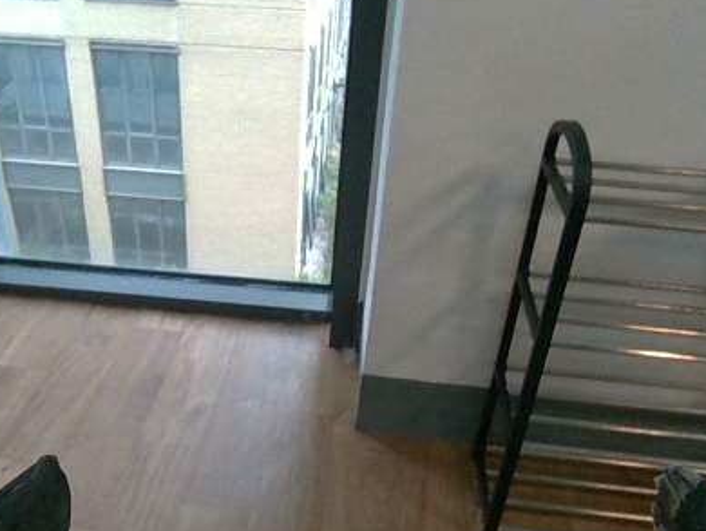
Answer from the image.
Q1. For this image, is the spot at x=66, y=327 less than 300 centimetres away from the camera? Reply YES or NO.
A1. YES

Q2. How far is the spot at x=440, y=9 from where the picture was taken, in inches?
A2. 31.7 inches

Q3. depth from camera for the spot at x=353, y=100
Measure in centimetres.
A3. 108.1 centimetres

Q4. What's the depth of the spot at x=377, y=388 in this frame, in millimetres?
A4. 1042 millimetres

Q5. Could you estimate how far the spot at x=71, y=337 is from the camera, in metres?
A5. 1.279 metres

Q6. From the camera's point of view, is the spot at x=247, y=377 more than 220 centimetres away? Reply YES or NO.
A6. NO

